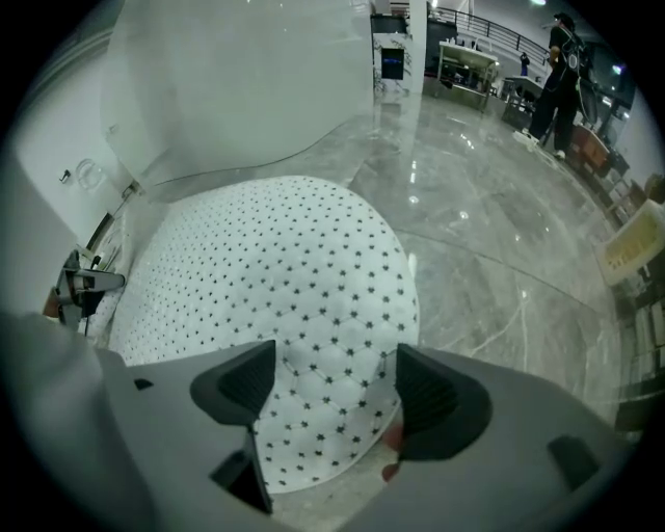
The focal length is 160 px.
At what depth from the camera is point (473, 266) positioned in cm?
12.2

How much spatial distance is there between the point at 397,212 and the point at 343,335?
139 millimetres

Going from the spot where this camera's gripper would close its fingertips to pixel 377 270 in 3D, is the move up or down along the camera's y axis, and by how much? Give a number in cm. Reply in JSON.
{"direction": "up", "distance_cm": 5.1}

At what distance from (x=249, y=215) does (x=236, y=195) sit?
0.248 feet

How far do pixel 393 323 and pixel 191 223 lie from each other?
0.316 meters

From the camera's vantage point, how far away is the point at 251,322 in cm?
11.7

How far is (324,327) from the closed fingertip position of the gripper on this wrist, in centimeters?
1.0

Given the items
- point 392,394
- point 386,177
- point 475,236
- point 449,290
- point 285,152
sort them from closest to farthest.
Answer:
point 392,394 → point 449,290 → point 475,236 → point 386,177 → point 285,152

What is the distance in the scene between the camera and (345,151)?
9.96 inches

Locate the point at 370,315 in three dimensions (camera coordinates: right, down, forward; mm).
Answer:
(26, 35, 112)

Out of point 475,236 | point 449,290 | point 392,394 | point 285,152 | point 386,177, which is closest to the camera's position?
point 392,394

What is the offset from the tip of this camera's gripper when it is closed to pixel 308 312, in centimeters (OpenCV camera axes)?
(-1.4, -1.9, 1.1)

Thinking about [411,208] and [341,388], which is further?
[411,208]

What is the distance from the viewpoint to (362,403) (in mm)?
84

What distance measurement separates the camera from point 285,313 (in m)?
0.119

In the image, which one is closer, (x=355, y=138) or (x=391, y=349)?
(x=391, y=349)

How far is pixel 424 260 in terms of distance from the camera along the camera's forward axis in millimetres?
132

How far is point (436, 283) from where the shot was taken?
4.74 inches

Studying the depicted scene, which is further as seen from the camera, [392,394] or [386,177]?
[386,177]

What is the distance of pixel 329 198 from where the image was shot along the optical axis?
17.9cm

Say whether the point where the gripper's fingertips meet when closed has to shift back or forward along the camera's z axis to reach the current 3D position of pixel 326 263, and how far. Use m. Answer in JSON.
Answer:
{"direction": "forward", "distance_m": 0.030}

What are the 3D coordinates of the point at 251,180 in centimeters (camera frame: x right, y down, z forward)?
(-14.5, -15.4, 23.5)

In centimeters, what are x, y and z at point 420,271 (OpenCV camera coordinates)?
(7.5, 0.3, 12.7)

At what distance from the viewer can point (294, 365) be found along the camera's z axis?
0.100 metres

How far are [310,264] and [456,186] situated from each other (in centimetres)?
23.5

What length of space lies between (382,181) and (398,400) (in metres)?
0.237

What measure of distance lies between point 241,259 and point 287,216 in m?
0.071
